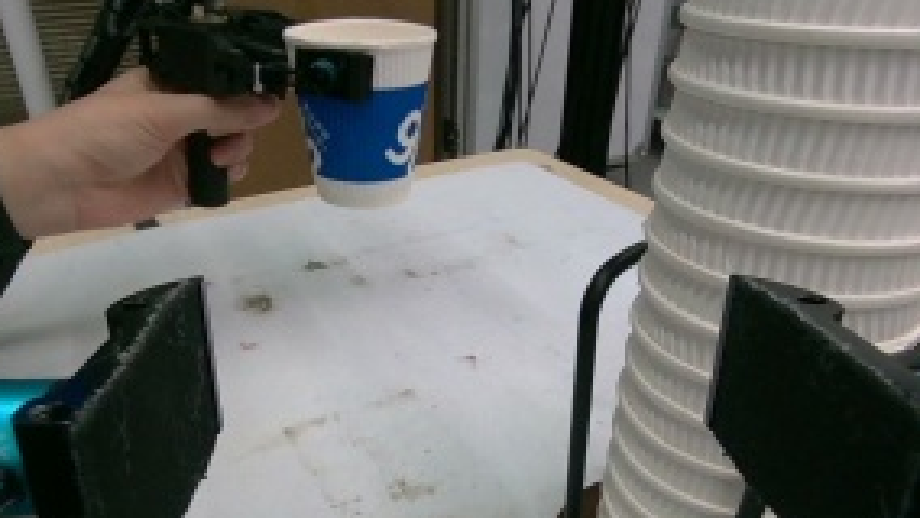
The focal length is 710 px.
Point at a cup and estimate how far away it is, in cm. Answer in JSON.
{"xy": [364, 59], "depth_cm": 35.1}
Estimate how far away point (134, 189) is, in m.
0.395
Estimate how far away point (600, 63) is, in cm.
144.9
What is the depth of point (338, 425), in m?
0.364
